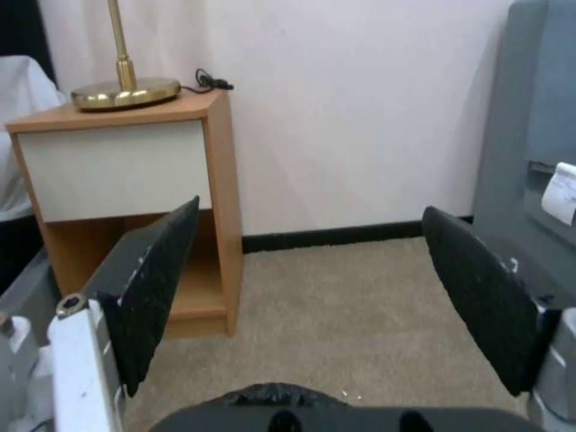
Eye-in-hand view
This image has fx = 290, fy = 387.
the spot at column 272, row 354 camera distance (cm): 70.8
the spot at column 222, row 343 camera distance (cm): 73.8
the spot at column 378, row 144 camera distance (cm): 95.6
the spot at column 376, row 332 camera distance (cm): 74.6
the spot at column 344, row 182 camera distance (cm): 99.0
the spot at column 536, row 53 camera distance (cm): 75.5
